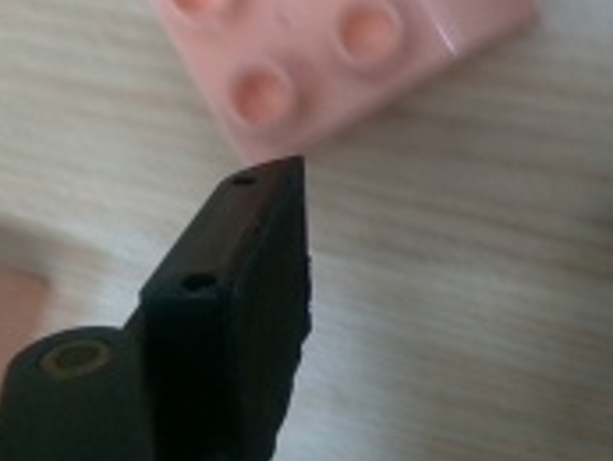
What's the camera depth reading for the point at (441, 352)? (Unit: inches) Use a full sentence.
Looking through the camera, the point at (441, 352) is about 4.8 inches away.
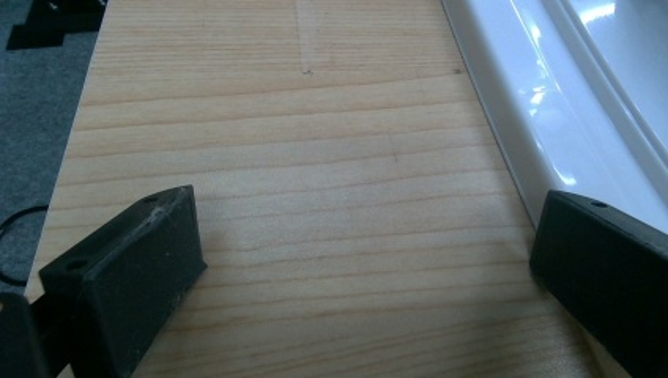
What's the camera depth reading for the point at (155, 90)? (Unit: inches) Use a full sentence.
Looking through the camera, the point at (155, 90) is about 4.9 inches away.
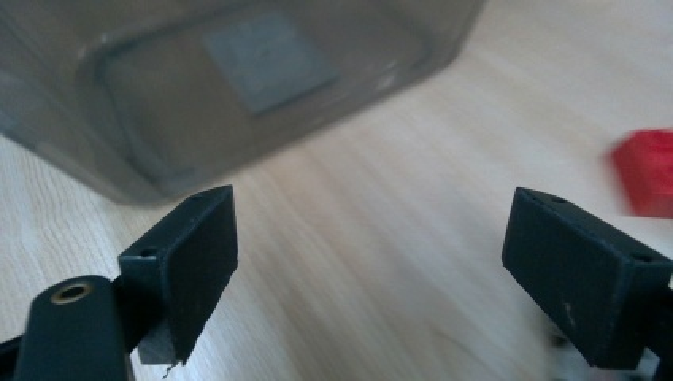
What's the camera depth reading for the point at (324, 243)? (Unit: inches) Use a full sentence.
Looking through the camera, the point at (324, 243) is about 5.4 inches away.
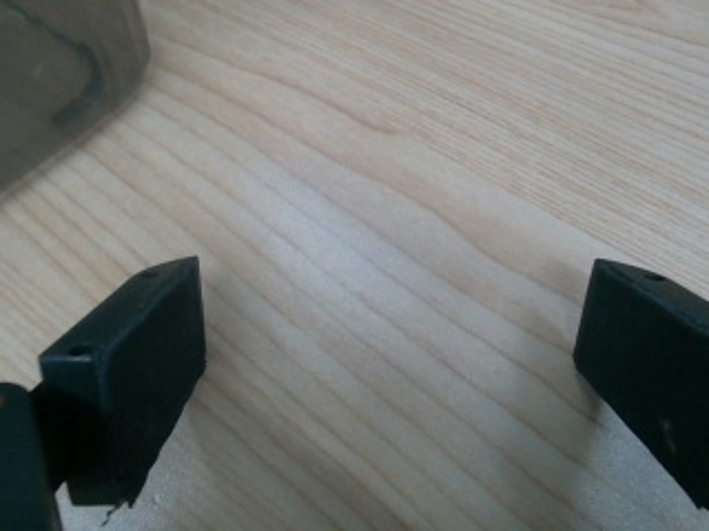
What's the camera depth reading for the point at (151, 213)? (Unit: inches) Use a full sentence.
Looking through the camera, the point at (151, 213) is about 4.6 inches away.
